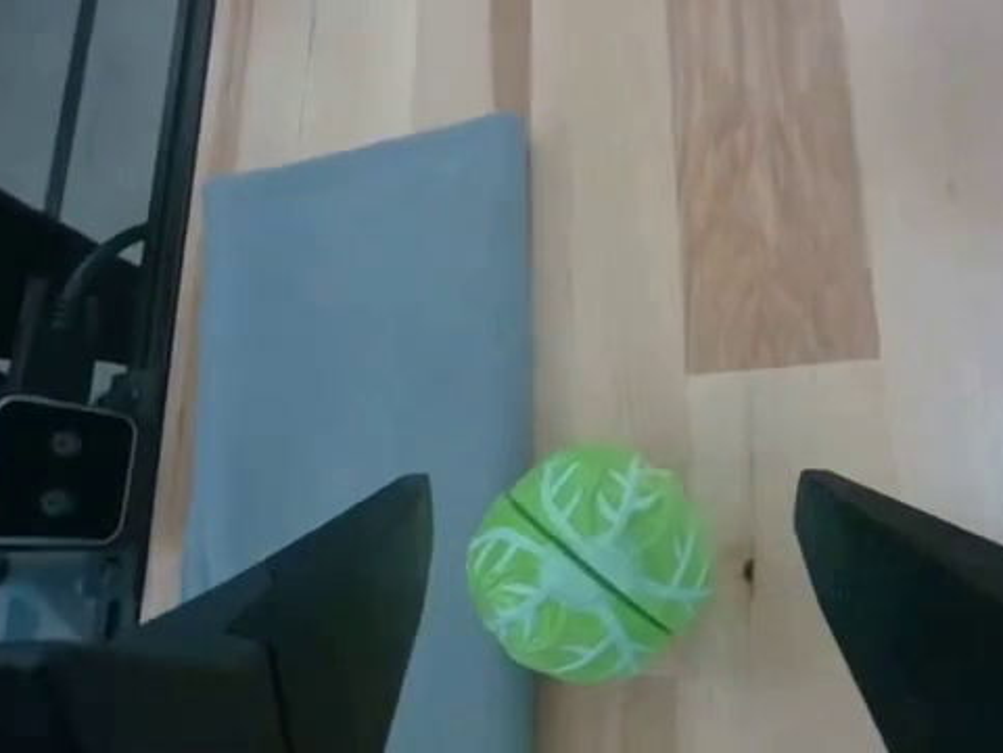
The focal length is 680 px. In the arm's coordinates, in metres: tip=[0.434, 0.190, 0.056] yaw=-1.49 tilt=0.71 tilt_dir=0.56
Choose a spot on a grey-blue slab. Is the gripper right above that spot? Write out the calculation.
Grey-blue slab: pixel (362, 358)
Spot straight below the gripper: (661, 508)
Gap right in the picture ≈ -0.091 m
Gap up in the picture ≈ 0.045 m
Picture right, in the arm's axes = (cos(yaw), sin(yaw)) = (cos(-1.49), sin(-1.49)) = (0.081, -0.997)
Picture up, in the arm's axes = (-sin(yaw), cos(yaw)) = (0.997, 0.081)
Move = gap right · picture right + gap up · picture up = -0.091 · (0.081, -0.997) + 0.045 · (0.997, 0.081) = (0.037, 0.094) m
Target = tip + move = (0.434, 0.190) + (0.037, 0.094) = (0.471, 0.284) m
Length of the move = √(0.037² + 0.094²) = 0.101 m
Lined up (within 0.02 m)? 0.101 ≥ 0.02, so no
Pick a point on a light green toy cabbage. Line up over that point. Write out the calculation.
Light green toy cabbage: pixel (592, 563)
Spot straight below the gripper: (661, 508)
Gap right in the picture ≈ -0.012 m
Gap up in the picture ≈ -0.011 m
Picture right, in the arm's axes = (cos(yaw), sin(yaw)) = (cos(-1.49), sin(-1.49)) = (0.081, -0.997)
Picture up, in the arm's axes = (-sin(yaw), cos(yaw)) = (0.997, 0.081)
Move = gap right · picture right + gap up · picture up = -0.012 · (0.081, -0.997) + (-0.011) · (0.997, 0.081) = (-0.012, 0.011) m
Target = tip + move = (0.434, 0.190) + (-0.012, 0.011) = (0.422, 0.201) m
Length of the move = √((-0.012)² + 0.011²) = 0.016 m
Lined up already (within 0.02 m)? 0.016 < 0.02, so yes
